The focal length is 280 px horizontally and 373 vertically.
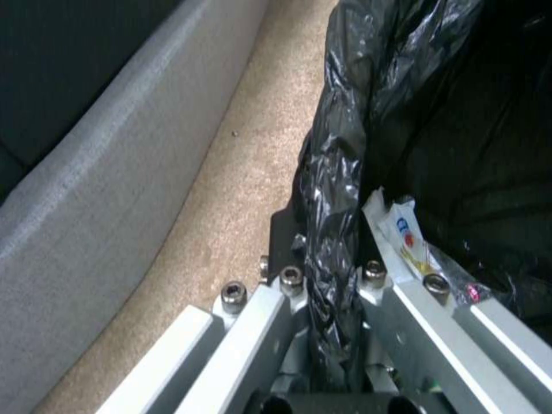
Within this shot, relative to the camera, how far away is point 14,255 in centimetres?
25.4

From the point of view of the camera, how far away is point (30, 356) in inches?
11.99

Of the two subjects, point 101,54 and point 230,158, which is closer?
point 101,54

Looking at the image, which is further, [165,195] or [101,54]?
[165,195]

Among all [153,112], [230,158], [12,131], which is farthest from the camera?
[230,158]

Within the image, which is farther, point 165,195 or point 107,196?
point 165,195

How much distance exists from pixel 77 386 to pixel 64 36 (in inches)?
12.27

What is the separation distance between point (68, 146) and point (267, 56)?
438 mm

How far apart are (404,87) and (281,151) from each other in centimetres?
37.5

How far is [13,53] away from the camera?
23.7 centimetres

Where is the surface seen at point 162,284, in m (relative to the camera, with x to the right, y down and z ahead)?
(-0.165, 0.084, 0.405)

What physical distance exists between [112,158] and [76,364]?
8.60 inches

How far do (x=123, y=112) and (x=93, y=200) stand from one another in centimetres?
8.0

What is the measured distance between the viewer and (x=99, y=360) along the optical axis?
366 mm

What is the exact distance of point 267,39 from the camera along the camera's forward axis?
0.652 m

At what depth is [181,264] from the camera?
0.415 meters

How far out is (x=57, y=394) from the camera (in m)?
0.349

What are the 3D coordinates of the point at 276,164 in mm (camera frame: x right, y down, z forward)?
(0, -54, 479)

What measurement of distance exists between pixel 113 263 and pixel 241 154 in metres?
0.240

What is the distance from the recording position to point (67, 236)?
28.8 centimetres

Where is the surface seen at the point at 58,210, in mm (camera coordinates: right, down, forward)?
(-214, 2, 272)

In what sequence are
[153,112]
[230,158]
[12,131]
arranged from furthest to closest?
1. [230,158]
2. [153,112]
3. [12,131]

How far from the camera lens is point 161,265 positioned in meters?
0.418
